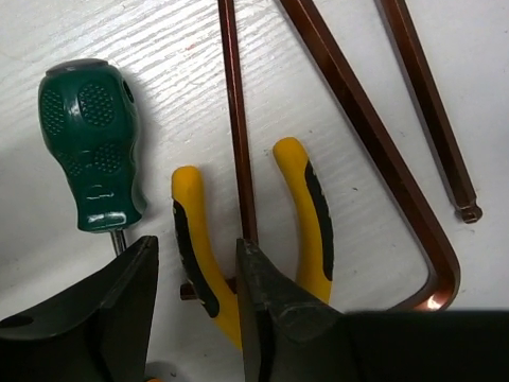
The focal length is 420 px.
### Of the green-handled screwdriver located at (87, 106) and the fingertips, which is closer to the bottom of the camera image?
the fingertips

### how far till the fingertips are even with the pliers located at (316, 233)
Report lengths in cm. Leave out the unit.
1

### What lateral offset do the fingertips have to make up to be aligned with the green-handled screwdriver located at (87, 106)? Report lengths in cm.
left 3

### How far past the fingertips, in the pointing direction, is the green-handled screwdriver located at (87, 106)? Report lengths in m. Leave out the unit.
0.03

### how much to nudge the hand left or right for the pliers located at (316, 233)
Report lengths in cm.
right 5

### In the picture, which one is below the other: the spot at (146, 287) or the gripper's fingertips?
the spot at (146, 287)

